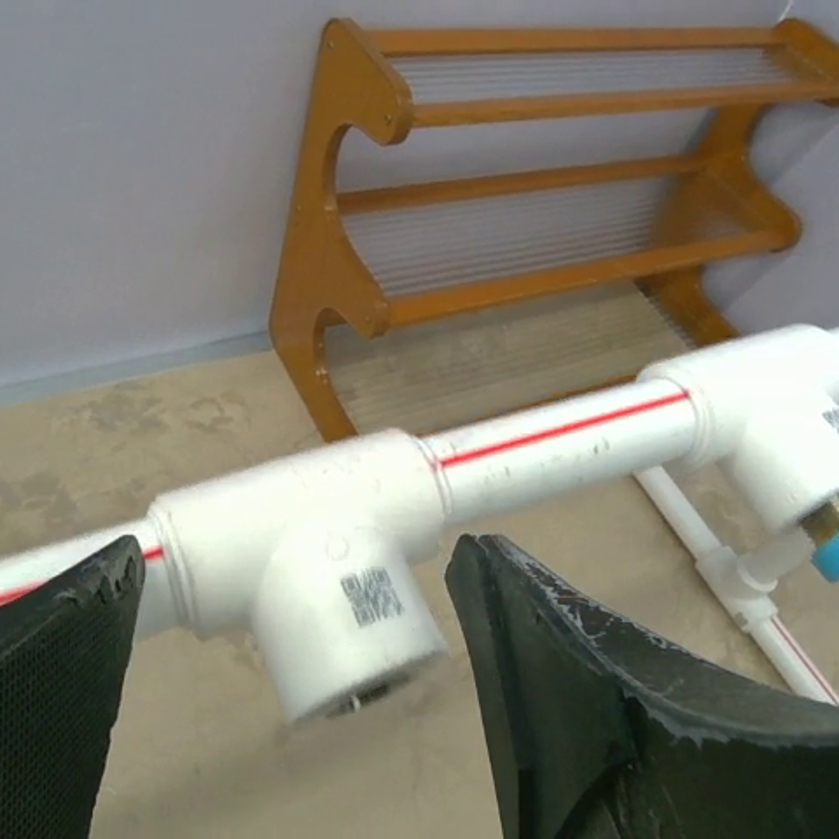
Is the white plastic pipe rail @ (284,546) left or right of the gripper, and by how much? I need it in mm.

Approximately 7 millimeters to the left.

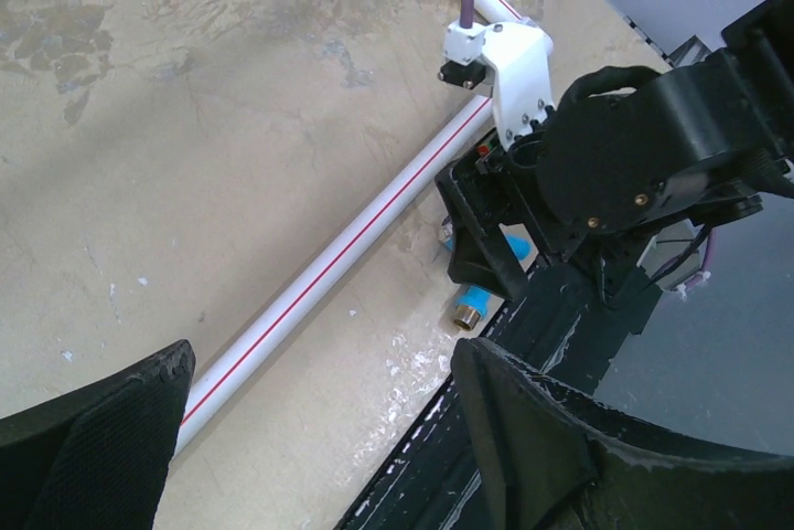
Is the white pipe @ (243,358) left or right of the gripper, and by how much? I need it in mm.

Approximately 74 millimeters to the left.

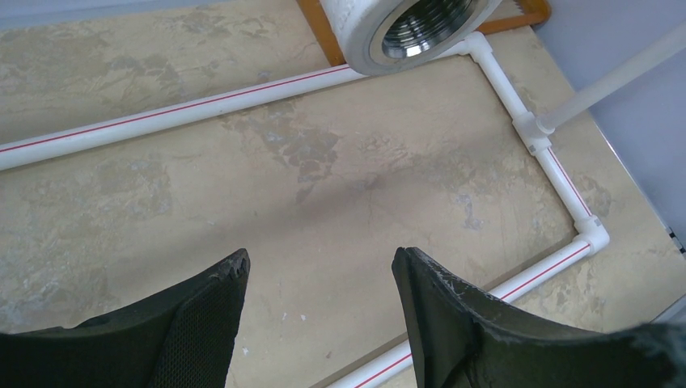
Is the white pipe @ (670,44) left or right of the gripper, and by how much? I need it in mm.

Approximately 346 millimeters to the right.

